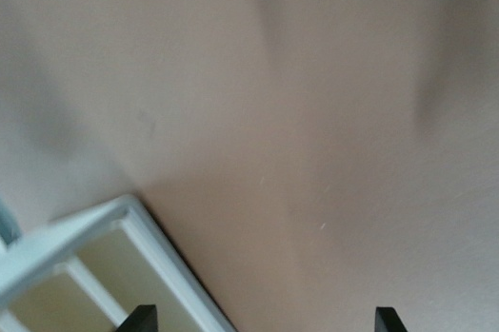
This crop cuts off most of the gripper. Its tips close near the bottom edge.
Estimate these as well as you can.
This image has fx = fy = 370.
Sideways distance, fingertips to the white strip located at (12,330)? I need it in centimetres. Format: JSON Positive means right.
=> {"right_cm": -22.2}
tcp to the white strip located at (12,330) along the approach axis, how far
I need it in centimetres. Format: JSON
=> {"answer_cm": 13.7}
